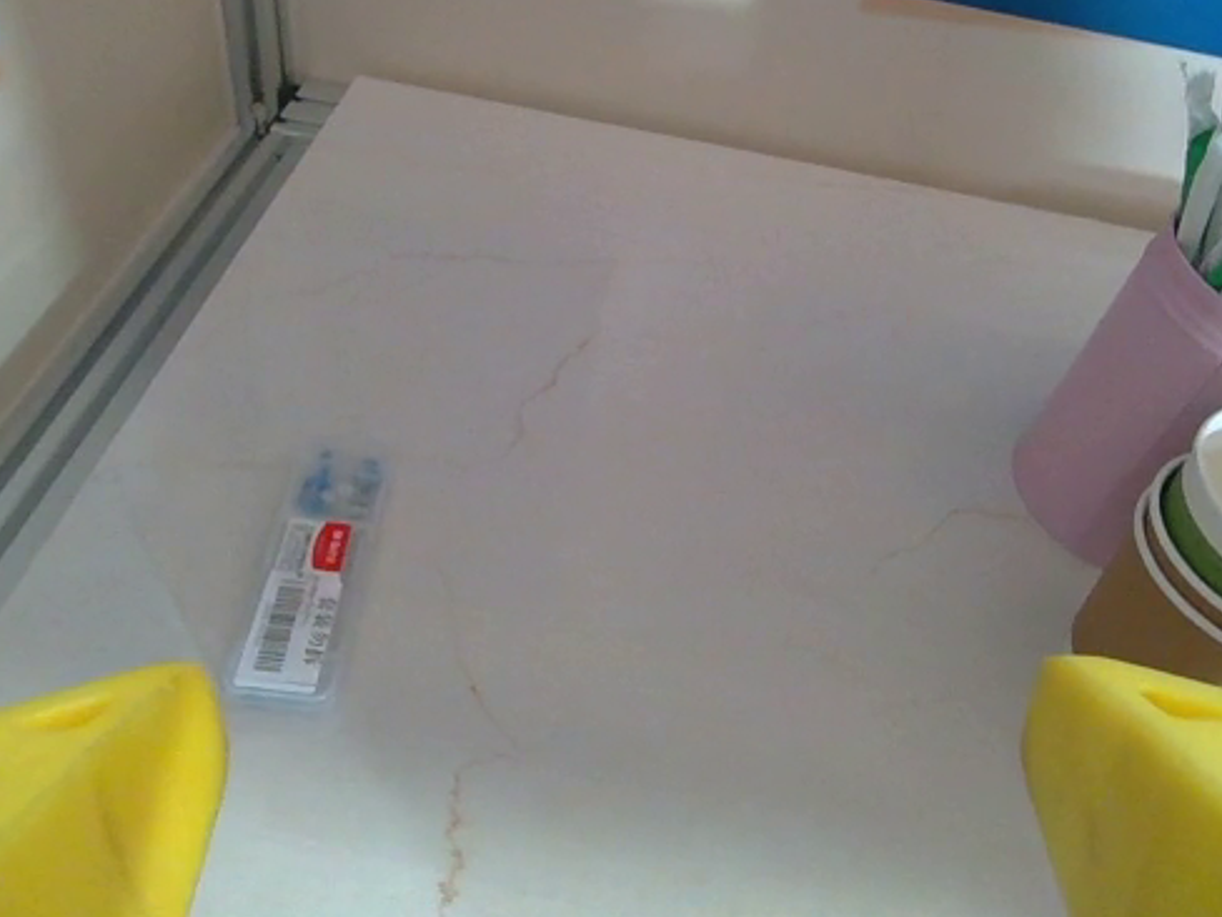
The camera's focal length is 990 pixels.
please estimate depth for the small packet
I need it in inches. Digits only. 15.6
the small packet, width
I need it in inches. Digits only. 1.3
